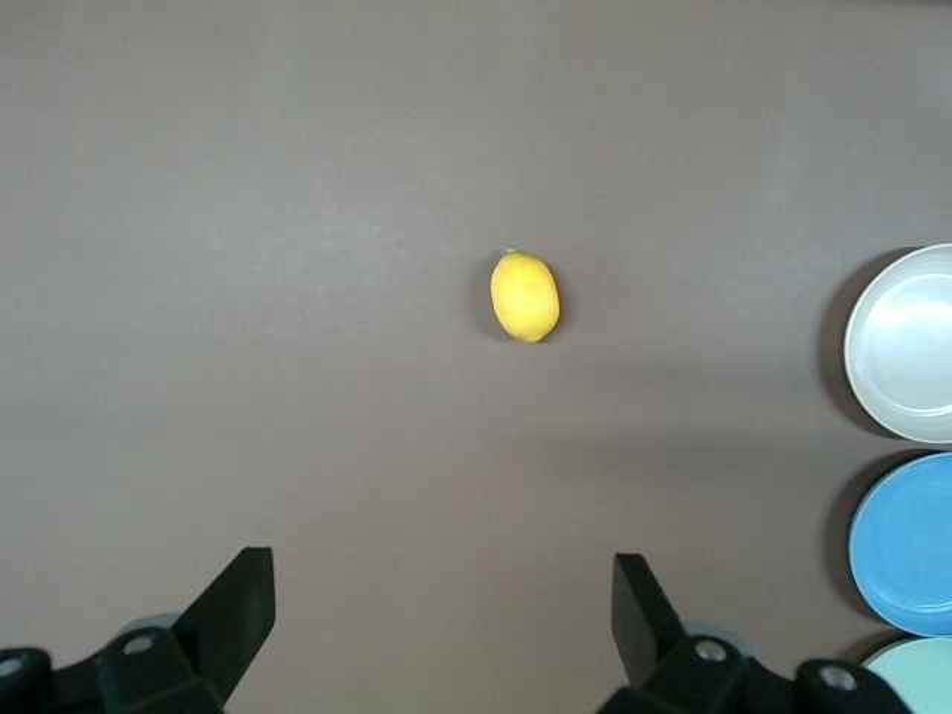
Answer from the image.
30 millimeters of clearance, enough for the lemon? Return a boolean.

false

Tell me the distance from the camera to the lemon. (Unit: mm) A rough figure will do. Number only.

536

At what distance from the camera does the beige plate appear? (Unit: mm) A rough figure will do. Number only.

579

